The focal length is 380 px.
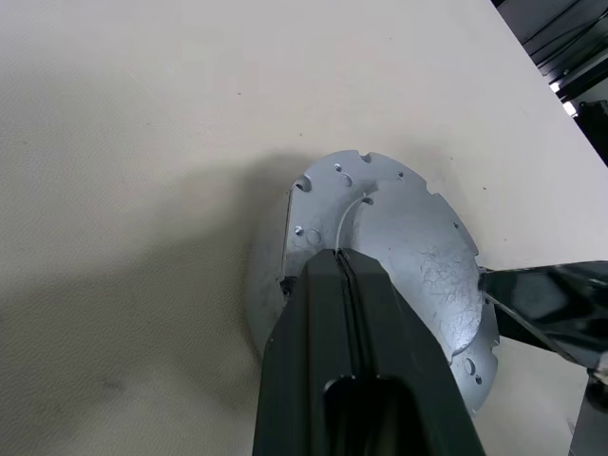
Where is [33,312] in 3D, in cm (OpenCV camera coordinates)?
(-6.6, 2.0, 8.9)

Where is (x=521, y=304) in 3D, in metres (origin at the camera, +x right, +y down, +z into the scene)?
(0.072, 0.024, 0.123)

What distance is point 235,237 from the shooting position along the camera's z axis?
0.422ft

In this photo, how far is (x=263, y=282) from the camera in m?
0.109

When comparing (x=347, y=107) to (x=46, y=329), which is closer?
(x=46, y=329)

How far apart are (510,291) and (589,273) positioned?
0.90 inches

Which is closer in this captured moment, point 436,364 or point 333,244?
point 436,364

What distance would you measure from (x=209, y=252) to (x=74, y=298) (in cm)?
4.0

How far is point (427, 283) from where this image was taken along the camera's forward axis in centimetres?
11.6

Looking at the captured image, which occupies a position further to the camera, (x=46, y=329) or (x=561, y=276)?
(x=561, y=276)

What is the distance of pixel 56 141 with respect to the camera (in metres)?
0.108

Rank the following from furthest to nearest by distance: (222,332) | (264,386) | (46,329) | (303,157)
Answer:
(303,157) > (222,332) > (46,329) > (264,386)

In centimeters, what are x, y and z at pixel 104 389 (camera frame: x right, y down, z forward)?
(-5.0, 3.9, 9.1)

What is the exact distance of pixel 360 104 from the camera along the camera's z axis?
0.684 ft

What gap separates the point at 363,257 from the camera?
0.094m

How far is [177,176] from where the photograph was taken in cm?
12.5

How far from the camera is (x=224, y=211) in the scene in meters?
0.130

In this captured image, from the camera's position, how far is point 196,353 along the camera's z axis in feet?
0.351

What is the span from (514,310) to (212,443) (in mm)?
103

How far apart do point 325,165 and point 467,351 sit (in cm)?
7.6

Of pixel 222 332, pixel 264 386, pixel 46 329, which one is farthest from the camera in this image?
pixel 222 332

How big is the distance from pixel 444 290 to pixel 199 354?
78 millimetres

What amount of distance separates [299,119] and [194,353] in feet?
0.374
